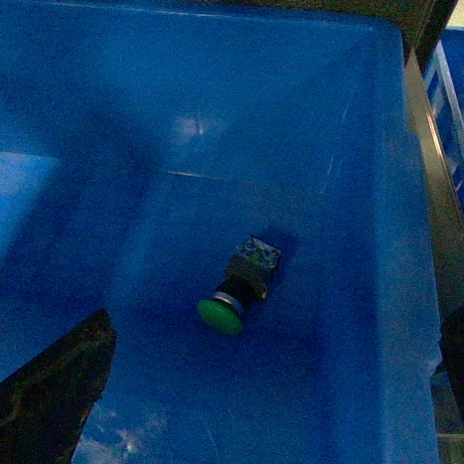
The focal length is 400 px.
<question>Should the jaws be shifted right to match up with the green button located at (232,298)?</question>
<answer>No</answer>
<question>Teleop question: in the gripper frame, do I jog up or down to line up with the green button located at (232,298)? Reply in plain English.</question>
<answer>In gripper coordinates, pointing straight at the green button located at (232,298) requires the gripper to move down.</answer>
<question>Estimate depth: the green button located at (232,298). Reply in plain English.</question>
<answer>The green button located at (232,298) sits 11.5 inches from the camera.</answer>
